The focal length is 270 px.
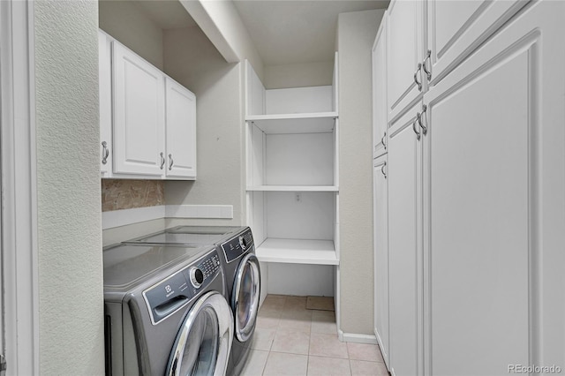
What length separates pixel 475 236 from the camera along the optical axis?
0.68m

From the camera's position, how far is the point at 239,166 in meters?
2.15

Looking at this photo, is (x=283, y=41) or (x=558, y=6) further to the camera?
(x=283, y=41)

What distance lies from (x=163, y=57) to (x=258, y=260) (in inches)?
73.7

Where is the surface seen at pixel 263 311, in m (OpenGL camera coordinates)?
(-0.18, -1.19, -2.56)

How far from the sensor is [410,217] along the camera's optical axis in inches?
45.2

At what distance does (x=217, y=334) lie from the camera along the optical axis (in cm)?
127

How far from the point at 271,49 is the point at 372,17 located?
3.28ft

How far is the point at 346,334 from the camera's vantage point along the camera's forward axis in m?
2.06

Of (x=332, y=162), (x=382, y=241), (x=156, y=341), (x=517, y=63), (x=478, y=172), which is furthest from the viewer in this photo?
(x=332, y=162)

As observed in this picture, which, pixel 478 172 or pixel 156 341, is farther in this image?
pixel 156 341

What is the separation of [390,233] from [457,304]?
2.43 feet

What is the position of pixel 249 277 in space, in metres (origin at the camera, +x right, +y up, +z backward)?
(-0.23, -0.62, -1.83)

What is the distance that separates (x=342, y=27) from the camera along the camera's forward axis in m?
2.04

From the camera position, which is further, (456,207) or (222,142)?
(222,142)

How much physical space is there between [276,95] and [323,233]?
1.58m

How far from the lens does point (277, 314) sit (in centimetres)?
249

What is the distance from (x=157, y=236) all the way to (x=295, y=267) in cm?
157

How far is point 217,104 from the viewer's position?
218cm

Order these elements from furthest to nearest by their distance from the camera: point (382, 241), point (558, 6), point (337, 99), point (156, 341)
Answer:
1. point (337, 99)
2. point (382, 241)
3. point (156, 341)
4. point (558, 6)

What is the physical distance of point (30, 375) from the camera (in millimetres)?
531

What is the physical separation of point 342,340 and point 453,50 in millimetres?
2034

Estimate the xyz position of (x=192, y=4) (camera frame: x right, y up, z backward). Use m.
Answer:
(-0.50, 1.02, -1.47)
